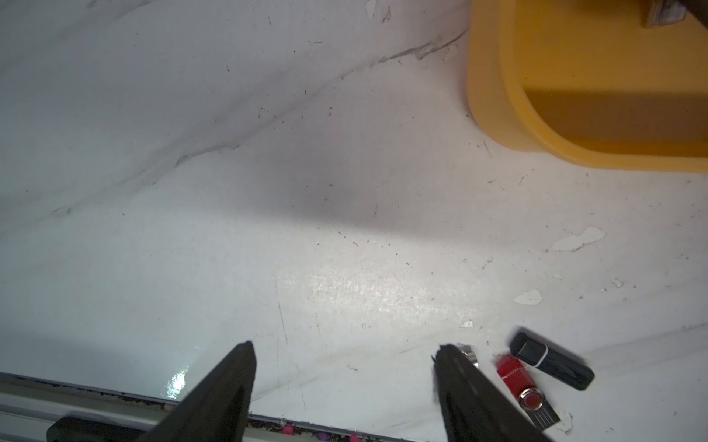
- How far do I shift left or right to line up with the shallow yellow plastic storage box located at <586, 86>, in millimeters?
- Right 143 mm
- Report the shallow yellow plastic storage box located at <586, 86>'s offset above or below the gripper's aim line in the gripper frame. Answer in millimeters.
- Up 87 mm
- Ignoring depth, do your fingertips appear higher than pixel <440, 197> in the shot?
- No
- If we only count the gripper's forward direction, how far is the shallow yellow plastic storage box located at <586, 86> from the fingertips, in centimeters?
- 10.4 cm
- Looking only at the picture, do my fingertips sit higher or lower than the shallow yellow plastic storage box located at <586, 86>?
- Lower
